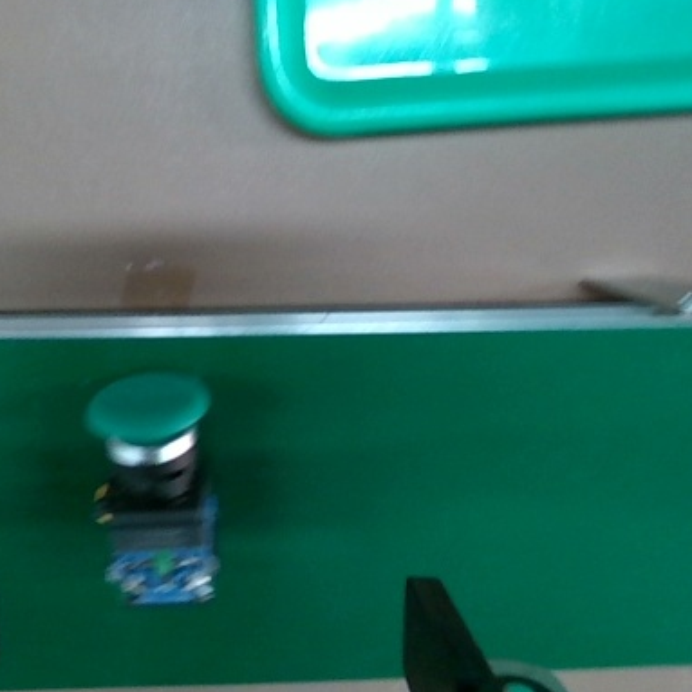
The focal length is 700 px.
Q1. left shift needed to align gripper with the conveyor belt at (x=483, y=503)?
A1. no

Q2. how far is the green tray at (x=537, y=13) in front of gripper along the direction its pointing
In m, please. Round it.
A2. Along the gripper's pointing direction, the green tray at (x=537, y=13) lies ahead of the fingertips by 0.14 m.

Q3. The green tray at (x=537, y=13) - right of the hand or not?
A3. yes

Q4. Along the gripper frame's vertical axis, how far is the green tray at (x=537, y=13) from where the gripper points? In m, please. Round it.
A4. The vertical component of the green tray at (x=537, y=13)'s offset from the gripper axis, in the wrist image, is 0.18 m up.

